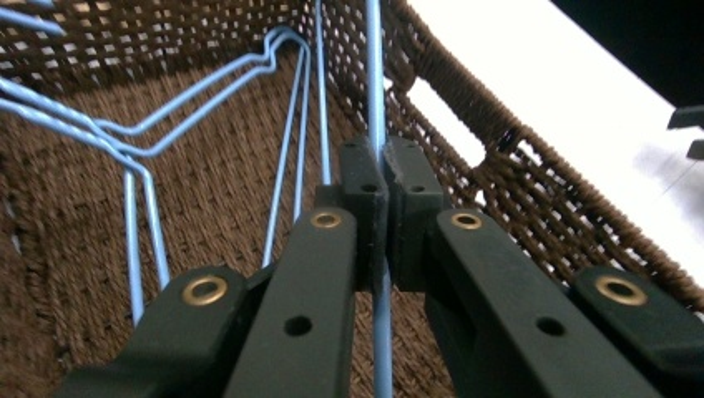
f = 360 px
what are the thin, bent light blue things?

they look like light blue wire hangers.

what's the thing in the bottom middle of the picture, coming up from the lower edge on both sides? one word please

gripper

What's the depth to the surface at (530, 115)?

43.3 cm

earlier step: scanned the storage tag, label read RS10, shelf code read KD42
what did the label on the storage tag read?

the label read RS10.

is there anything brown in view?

yes, there is

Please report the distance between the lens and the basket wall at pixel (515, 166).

22.6 cm

